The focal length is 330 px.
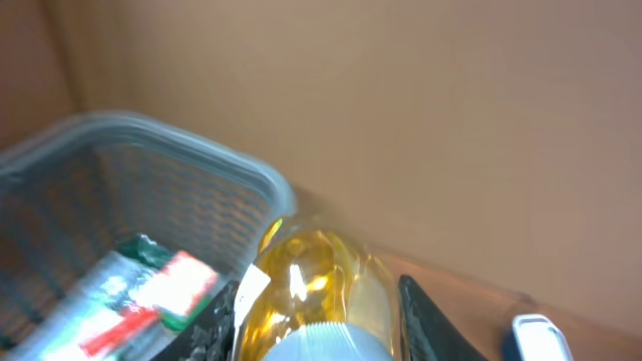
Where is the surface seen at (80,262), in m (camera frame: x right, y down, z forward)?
(-0.350, 0.117, 0.466)

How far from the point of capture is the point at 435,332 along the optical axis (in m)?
0.060

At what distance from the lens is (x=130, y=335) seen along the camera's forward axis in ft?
1.446

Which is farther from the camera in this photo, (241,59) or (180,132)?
(241,59)

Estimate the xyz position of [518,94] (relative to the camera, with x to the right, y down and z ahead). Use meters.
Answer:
(0.272, -0.121, 0.449)

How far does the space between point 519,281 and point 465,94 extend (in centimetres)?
45.0

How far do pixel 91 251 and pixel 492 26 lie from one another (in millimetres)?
637

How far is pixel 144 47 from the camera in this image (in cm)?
55.6

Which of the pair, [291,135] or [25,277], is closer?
[25,277]

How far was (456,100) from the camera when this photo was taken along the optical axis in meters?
0.477

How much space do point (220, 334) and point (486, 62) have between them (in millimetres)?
481

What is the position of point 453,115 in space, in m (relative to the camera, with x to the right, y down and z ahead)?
(0.199, -0.099, 0.492)

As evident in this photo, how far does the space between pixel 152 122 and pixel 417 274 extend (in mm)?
587

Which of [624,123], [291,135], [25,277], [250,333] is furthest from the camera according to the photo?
[291,135]

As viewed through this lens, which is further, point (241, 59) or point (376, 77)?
point (241, 59)

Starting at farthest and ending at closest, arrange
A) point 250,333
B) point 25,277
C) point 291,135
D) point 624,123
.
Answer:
point 291,135
point 624,123
point 25,277
point 250,333

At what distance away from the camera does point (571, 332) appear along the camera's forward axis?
0.678 meters

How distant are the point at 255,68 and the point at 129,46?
0.234 m

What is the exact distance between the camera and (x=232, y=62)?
0.533m

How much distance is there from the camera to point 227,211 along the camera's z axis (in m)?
0.475

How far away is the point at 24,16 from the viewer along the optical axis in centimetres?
44.2

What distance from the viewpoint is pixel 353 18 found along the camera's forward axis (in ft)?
1.459

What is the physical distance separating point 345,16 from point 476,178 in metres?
0.337
